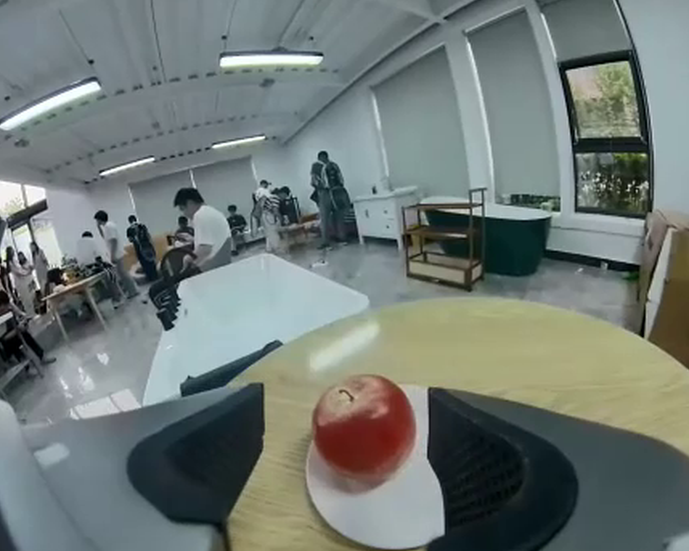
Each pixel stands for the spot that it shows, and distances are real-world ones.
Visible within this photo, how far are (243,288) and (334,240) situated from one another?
9.610ft

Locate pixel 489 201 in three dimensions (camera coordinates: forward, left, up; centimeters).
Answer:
(248.3, -166.5, 84.3)

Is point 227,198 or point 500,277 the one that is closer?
point 500,277

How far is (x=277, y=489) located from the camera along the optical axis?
17.2 cm

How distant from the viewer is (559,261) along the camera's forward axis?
1.910 m

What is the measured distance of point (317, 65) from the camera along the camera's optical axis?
2.852 metres

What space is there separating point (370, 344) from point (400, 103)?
12.190 ft

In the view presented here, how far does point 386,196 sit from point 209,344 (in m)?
2.934

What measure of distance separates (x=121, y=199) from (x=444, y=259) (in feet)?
21.381

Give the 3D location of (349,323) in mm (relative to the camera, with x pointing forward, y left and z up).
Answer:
(403, -8, -81)

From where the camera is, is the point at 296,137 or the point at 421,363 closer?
the point at 421,363

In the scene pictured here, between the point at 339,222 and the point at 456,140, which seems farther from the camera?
the point at 339,222

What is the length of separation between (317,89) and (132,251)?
5.223 metres

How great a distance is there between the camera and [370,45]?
2.531 meters

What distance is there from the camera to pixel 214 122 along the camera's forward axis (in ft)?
13.052

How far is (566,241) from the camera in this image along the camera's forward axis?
182.9 centimetres

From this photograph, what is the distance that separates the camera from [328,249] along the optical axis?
4038 millimetres

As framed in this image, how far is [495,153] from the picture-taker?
2.274m

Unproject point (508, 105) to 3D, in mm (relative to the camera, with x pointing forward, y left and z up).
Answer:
(1922, -1717, 1764)

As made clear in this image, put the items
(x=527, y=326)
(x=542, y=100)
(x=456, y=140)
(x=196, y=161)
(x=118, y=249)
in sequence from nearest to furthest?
(x=527, y=326), (x=542, y=100), (x=456, y=140), (x=118, y=249), (x=196, y=161)

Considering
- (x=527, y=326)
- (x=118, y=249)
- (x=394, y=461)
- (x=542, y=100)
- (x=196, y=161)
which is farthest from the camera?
(x=196, y=161)

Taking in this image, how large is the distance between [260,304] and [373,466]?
1155 mm

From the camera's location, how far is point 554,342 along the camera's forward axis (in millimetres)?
246
